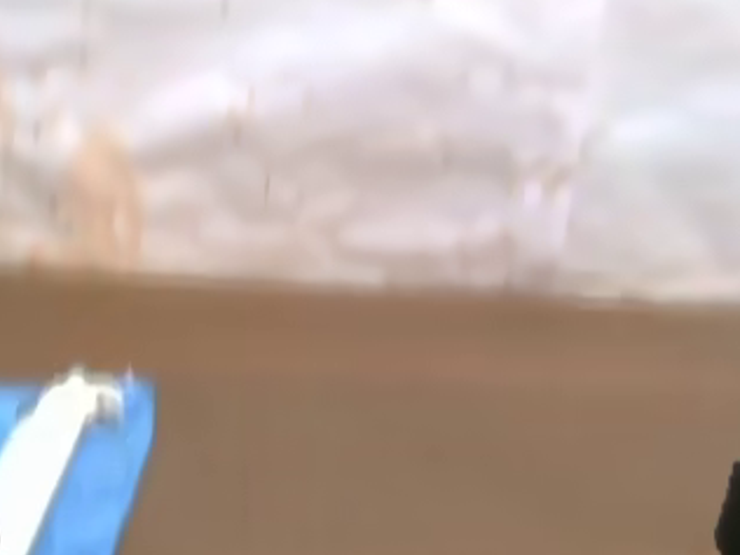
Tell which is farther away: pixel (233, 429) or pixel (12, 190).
Pixel (12, 190).

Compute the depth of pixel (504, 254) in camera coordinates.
67.4 cm.

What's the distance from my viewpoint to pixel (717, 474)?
47.6 cm.

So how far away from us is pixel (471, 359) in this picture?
56.7 cm.

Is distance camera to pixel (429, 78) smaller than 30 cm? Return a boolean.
False

